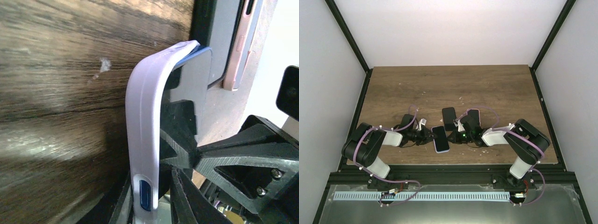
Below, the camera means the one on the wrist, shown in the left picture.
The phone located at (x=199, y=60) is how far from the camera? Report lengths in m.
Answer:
0.095 m.
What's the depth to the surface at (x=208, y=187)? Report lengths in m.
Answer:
0.386 m.
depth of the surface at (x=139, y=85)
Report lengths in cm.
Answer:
6.0 cm.
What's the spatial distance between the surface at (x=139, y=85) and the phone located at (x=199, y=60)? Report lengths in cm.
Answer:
4.9 cm.
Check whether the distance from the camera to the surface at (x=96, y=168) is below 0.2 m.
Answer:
Yes.
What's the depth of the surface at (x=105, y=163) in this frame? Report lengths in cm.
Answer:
8.2 cm.
